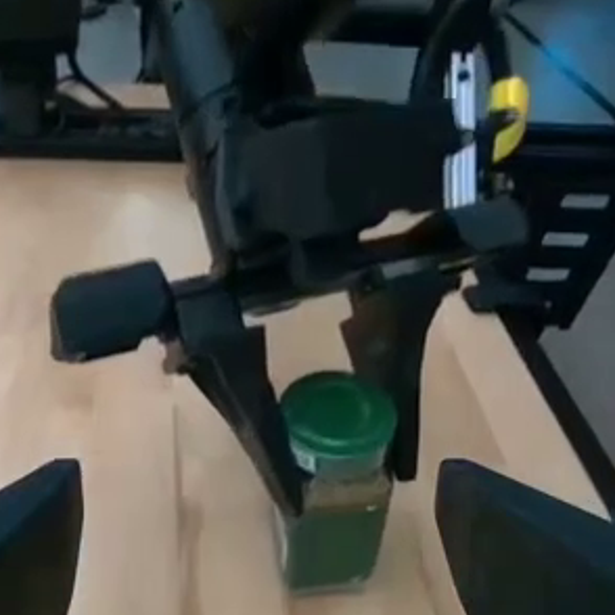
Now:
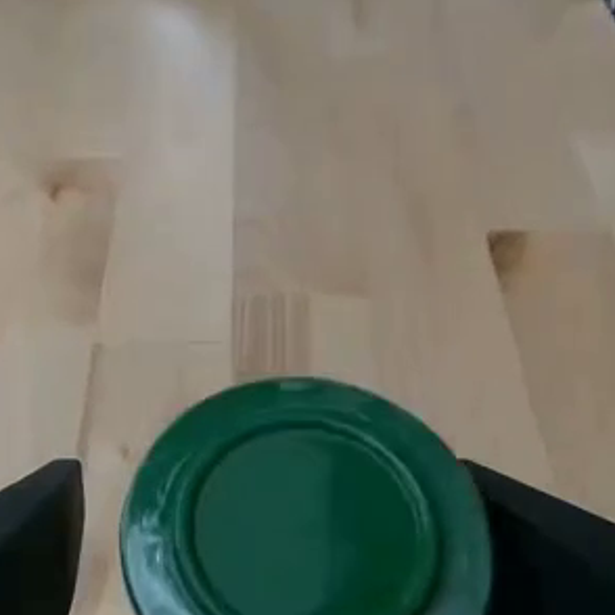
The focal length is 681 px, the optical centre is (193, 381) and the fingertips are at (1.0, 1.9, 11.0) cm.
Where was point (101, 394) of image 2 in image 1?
[184, 431]
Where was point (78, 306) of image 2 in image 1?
[159, 381]
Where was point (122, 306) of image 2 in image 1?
[186, 383]
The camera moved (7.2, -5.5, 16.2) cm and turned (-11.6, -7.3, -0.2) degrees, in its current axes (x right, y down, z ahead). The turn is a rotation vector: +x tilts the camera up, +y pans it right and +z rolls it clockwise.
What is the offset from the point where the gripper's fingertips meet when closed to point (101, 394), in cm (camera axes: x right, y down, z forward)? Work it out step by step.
Match in image 1: (184, 431)
Lens distortion: small
Without the rotation = (184, 431) rotated by (11.6, 7.3, 0.2) degrees = (272, 292)
Disparity in x = 272 - 101 = 171 px
Pixels from centre = 272 - 193 = 79 px
Depth = (focal length * move right - pixels from centre * move ahead) / disparity = (681 * 7.2 - 79 * 16.2) / 171 = (4903.2 - 1279.8) / 171 = 3623.4 / 171 = 21.2 cm
Right of the camera = (x - centre x) * depth / focal length = (101 - 193) * 21.2 / 681 = -2.9 cm
Down from the camera = (y - centre y) * depth / focal length = (394 - 381) * 21.2 / 681 = 0.4 cm
Offset = (right, down, depth) - fingertips = (-2.9, 0.4, 21.2) - (1.0, 1.9, 11.0) = (-3.9, -1.5, 10.2) cm
Would closing now pinch that exact spot? no
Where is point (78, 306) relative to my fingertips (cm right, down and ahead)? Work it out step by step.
Match in image 1: (159, 381)
Lens distortion: small
Without the rotation = (159, 381) rotated by (11.6, 7.3, 0.2) degrees = (247, 241)
Disparity in x = 247 - 78 = 169 px
Pixels from centre = 247 - 193 = 54 px
Depth = (focal length * move right - pixels from centre * move ahead) / disparity = (681 * 7.2 - 54 * 16.2) / 169 = (4903.2 - 874.8) / 169 = 4028.4 / 169 = 23.8 cm
Right of the camera = (x - centre x) * depth / focal length = (78 - 193) * 23.8 / 681 = -4.0 cm
Down from the camera = (y - centre y) * depth / focal length = (306 - 381) * 23.8 / 681 = -2.6 cm
Offset = (right, down, depth) - fingertips = (-4.0, -2.6, 23.8) - (1.0, 1.9, 11.0) = (-5.0, -4.5, 12.8) cm
Would closing now pinch that exact spot? no
